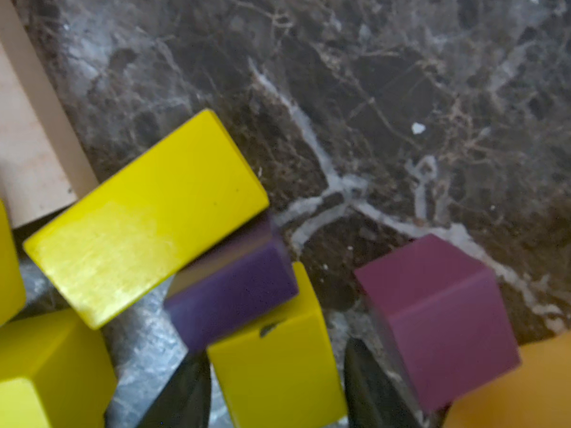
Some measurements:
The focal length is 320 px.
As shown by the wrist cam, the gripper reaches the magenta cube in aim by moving up.
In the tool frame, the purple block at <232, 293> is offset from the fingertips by 1.1 centimeters left, 3.1 centimeters up and 0.7 centimeters back.
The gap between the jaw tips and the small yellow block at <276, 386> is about 1.7 centimeters.
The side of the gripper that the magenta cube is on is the right.
